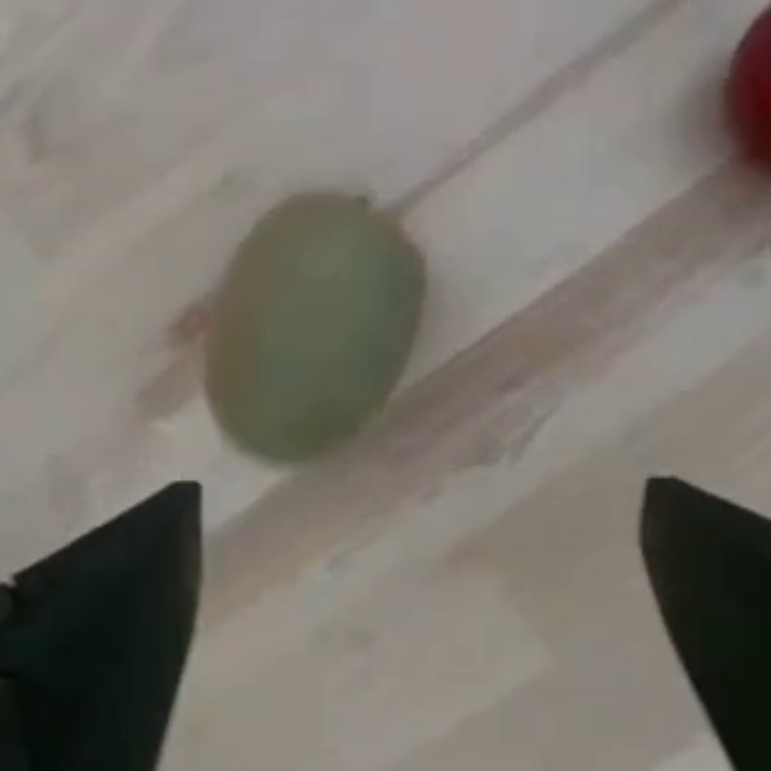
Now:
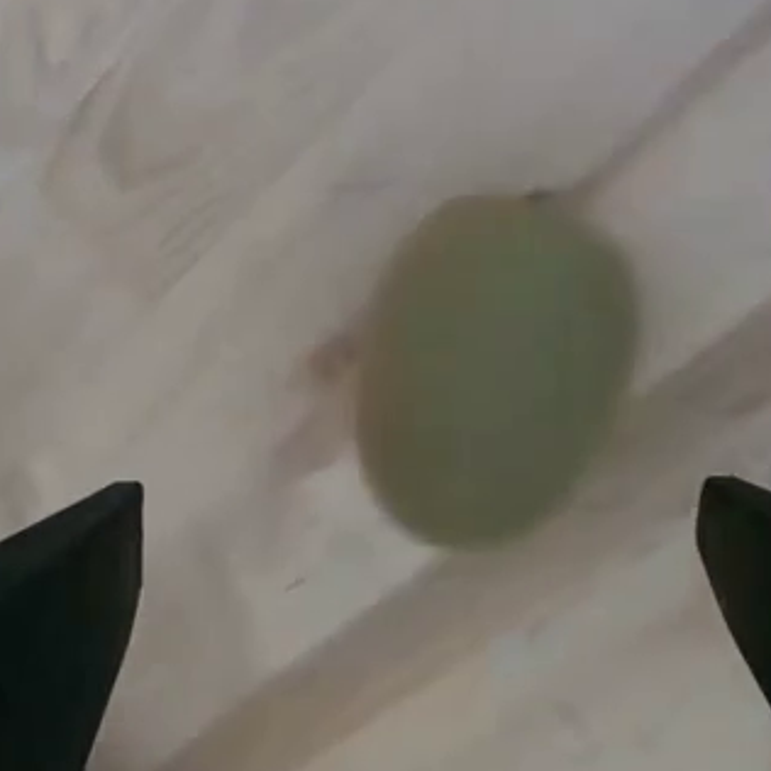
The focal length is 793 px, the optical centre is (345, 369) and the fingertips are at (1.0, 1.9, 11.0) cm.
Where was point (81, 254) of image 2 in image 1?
out of view
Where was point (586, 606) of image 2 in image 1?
[384, 541]
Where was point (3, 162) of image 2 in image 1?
out of view
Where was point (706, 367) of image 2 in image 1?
[479, 352]
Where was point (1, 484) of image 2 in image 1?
out of view
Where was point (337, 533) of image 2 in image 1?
[185, 469]
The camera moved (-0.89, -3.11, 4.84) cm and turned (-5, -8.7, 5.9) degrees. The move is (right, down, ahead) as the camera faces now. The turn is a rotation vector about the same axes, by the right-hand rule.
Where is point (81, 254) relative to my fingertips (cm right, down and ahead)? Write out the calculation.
Same point in image 1: out of view, so can't triangulate
Depth ~ 21.9 cm
Right of the camera = (x - centre x) * depth / focal length = (81 - 345) * 21.9 / 793 = -7.3 cm
Down from the camera = (y - centre y) * depth / focal length = (254 - 369) * 21.9 / 793 = -3.2 cm
Offset = (right, down, depth) - fingertips = (-7.3, -3.2, 21.9) - (1.0, 1.9, 11.0) = (-8.3, -5.1, 10.9) cm
Between the fingers? no
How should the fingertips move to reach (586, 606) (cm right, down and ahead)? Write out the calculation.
Same point in image 1: (384, 541)
Lens distortion: small
With the camera's turn undone = (384, 541) rotated by (5, 8.7, -5.9) degrees = (519, 461)
Parallax in y = 461 - 606 = -145 px
Pixels from centre = 461 - 369 = 92 px
Depth = (focal length * move down - pixels from centre * move ahead) / parallax = (793 * (-3.11) - 92 * 4.84) / (-145) = (-2466.23 - 445.28) / (-145) = -2911.51 / (-145) = 20.1 cm
Right of the camera = (x - centre x) * depth / focal length = (586 - 345) * 20.1 / 793 = 6.1 cm
Down from the camera = (y - centre y) * depth / focal length = (606 - 369) * 20.1 / 793 = 6.0 cm
Offset = (right, down, depth) - fingertips = (6.1, 6.0, 20.1) - (1.0, 1.9, 11.0) = (5.1, 4.1, 9.1) cm
Between the fingers? no
